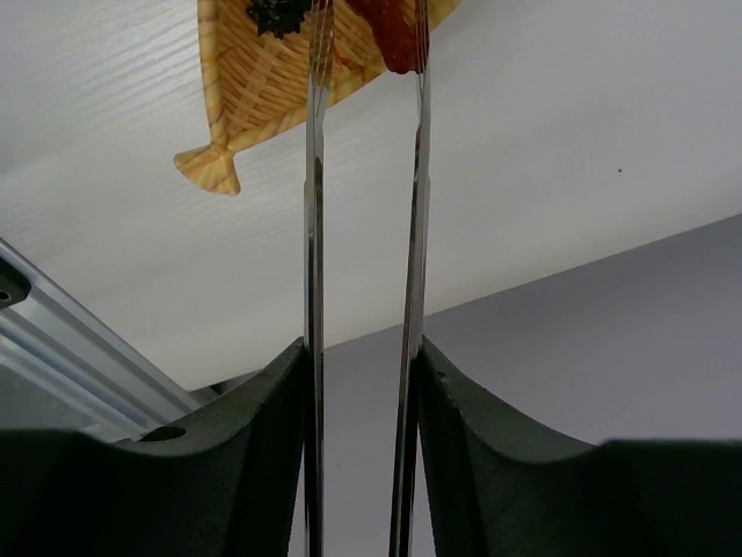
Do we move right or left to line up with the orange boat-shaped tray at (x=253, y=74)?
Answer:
left
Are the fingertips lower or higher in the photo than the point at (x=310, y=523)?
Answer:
higher
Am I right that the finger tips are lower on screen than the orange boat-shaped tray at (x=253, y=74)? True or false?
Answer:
true
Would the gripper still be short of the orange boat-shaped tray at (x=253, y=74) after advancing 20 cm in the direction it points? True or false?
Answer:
false
